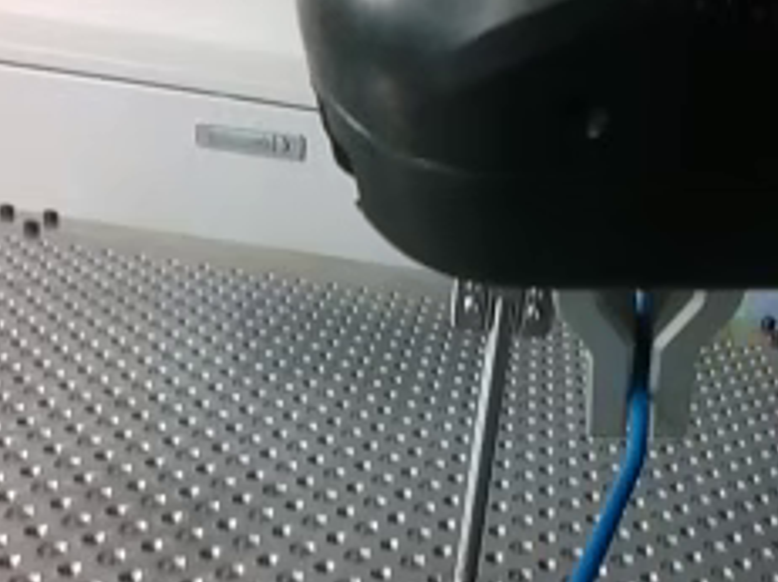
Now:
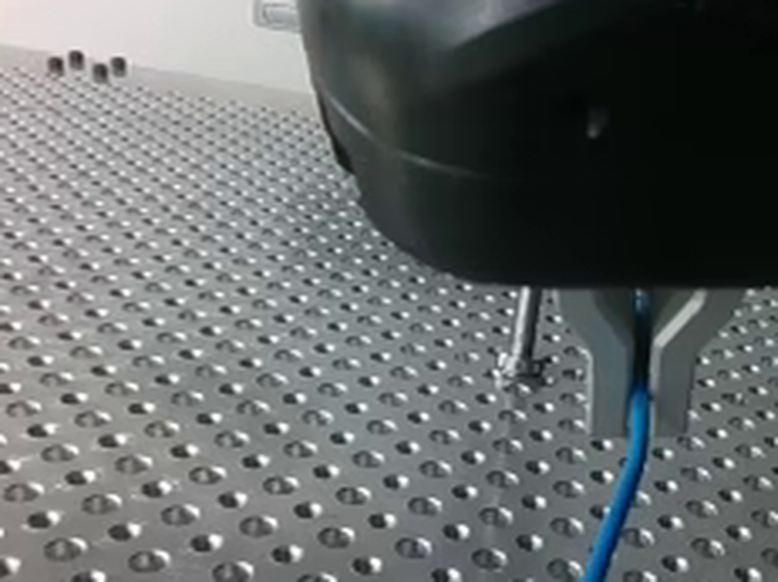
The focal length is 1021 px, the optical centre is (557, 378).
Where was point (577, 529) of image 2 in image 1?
out of view
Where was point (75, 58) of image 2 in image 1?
[6, 213]
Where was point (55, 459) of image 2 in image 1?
out of view
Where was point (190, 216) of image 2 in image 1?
[116, 418]
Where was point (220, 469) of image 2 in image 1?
out of view
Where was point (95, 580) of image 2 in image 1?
out of view
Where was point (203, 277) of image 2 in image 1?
[126, 502]
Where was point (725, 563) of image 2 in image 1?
out of view
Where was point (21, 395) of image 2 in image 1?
out of view
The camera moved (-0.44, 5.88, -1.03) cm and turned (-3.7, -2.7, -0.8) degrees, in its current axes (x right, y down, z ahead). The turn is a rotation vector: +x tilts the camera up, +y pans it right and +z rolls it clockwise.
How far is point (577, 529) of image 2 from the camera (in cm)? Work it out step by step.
In image 1: out of view, so can't triangulate
Estimated depth ≈ 28.8 cm
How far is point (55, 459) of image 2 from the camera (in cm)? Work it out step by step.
In image 1: out of view, so can't triangulate
Estimated depth ≈ 28.3 cm
